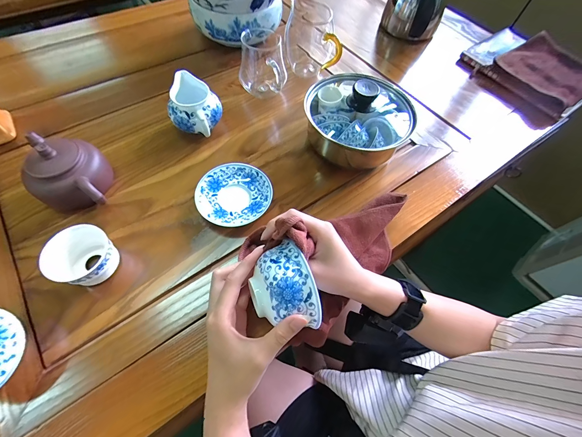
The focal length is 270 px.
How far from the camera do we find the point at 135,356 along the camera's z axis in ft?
0.945

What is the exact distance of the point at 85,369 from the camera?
0.281 metres

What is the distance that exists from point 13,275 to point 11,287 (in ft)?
0.050

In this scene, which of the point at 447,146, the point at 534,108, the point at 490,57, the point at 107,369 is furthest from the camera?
the point at 490,57

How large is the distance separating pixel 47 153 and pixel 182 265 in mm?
217

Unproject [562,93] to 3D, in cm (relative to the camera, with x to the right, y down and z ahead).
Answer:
(53.6, -24.6, 53.1)

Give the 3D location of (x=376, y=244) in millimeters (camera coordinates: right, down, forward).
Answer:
(116, 35, 365)

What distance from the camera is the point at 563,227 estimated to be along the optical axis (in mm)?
1281

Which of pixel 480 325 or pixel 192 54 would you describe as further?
pixel 192 54

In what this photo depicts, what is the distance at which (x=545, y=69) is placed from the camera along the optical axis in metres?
0.579

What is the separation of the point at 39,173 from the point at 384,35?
2.521ft

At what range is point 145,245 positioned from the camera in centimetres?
34.8

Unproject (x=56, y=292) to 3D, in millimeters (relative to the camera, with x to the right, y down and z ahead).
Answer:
(-273, 86, 313)

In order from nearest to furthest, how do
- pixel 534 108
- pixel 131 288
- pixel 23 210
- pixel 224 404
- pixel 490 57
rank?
pixel 224 404 → pixel 131 288 → pixel 23 210 → pixel 534 108 → pixel 490 57

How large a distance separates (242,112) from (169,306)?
373 millimetres

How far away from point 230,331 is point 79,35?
764 millimetres

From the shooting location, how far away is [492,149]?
0.612 metres

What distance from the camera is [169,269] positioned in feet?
1.103

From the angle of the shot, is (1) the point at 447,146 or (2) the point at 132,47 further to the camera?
(2) the point at 132,47

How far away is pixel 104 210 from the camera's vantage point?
14.52 inches

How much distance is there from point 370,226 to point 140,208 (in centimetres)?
31.7

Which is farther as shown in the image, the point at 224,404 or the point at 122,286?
the point at 122,286

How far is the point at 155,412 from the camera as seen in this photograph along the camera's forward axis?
267 millimetres
